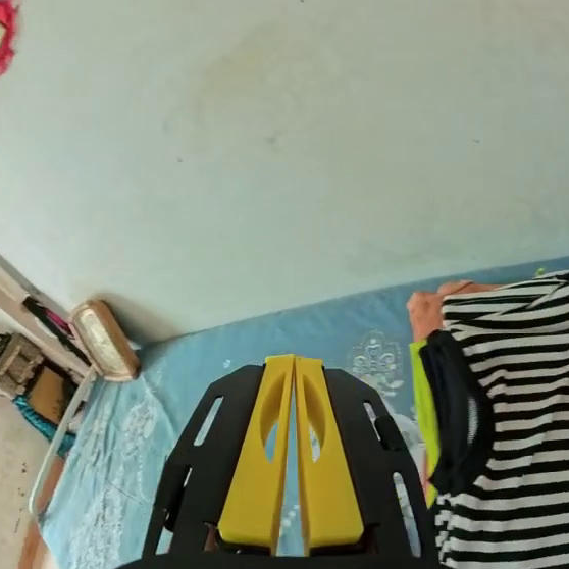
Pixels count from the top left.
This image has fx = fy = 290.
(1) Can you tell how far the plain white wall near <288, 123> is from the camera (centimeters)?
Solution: ~42.1 centimeters.
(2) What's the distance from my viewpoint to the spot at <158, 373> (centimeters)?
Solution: ~84.3 centimeters.
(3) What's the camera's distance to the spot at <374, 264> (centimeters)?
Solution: ~54.1 centimeters.
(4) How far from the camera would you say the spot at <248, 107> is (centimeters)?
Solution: ~41.8 centimeters.
